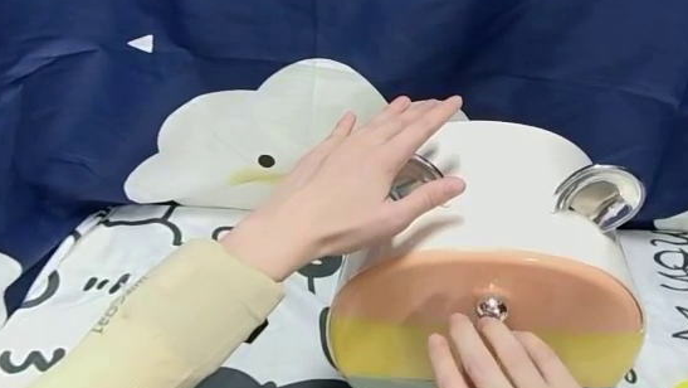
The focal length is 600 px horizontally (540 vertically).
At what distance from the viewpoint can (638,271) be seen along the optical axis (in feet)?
2.191

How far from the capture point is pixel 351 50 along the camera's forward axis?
0.591 metres

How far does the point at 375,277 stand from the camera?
0.412 meters

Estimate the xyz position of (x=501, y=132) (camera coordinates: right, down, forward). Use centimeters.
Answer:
(13.5, -5.8, 50.0)

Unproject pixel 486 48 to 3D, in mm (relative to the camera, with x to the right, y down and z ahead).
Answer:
(142, -163, 581)

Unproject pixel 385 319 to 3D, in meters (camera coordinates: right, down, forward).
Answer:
(0.031, 0.097, 0.439)

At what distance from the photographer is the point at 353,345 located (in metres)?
0.473

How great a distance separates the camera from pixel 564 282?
379mm

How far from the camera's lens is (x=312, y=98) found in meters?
0.633

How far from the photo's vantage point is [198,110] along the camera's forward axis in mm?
678

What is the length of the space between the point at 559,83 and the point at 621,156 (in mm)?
117

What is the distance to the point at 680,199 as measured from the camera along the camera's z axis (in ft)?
2.077

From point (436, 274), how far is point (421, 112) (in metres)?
0.124

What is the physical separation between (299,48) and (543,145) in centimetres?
26.9

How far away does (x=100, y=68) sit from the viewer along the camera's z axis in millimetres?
653
